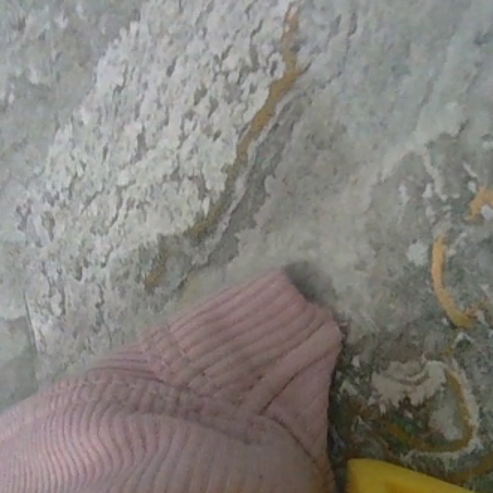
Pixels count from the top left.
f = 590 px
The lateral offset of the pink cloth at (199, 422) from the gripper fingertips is 0.016m to the left.
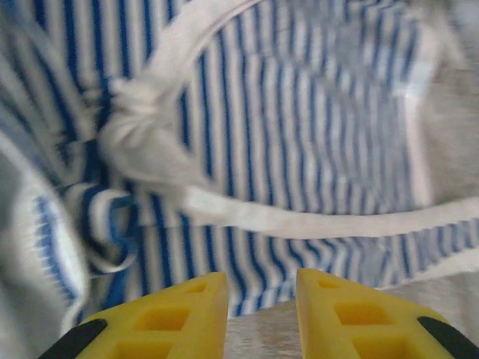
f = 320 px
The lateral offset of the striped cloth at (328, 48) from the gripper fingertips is 0.038m to the right.
